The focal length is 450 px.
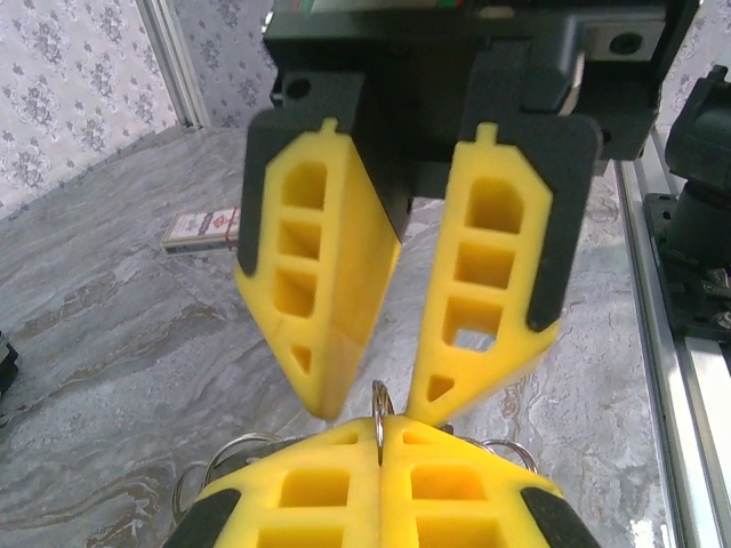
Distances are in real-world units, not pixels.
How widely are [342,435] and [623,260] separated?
1.296ft

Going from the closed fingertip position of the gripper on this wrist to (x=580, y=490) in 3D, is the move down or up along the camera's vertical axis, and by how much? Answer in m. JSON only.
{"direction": "down", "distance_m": 0.086}

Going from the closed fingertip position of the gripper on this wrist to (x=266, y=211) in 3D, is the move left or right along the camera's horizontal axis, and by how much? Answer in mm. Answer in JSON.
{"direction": "left", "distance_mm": 25}

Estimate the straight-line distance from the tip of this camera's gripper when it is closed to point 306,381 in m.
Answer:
0.02

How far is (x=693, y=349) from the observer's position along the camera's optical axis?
31.9 cm

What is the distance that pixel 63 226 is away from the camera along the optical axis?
0.54m

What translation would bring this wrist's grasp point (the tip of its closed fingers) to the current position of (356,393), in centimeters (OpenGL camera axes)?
(-1.1, -4.8, -22.1)

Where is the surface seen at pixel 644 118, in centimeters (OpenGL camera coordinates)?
(6.5, 3.7, -10.5)

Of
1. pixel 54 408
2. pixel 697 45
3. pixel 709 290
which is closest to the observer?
pixel 54 408

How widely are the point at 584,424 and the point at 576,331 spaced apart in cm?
8.1

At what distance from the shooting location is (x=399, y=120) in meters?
0.12

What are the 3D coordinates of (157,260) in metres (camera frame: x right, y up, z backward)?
(-0.222, 0.014, -0.462)

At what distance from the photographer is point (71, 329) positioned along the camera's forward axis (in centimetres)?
39.1

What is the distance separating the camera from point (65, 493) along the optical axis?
0.27 metres

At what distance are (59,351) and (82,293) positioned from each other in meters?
0.08

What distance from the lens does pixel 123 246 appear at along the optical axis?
48.9 centimetres

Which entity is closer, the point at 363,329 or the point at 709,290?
the point at 363,329

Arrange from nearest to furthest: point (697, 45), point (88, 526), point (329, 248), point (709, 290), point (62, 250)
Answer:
point (329, 248), point (88, 526), point (709, 290), point (62, 250), point (697, 45)

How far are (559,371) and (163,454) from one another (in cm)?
27.2

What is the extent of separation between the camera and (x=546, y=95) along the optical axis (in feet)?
0.28

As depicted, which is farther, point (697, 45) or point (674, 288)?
point (697, 45)

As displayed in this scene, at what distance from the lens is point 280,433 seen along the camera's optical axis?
0.967 ft

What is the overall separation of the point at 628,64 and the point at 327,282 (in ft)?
0.27

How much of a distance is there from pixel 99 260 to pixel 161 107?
1.456 feet

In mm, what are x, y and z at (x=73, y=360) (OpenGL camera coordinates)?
(-242, -70, -362)

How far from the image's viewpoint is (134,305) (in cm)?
40.8
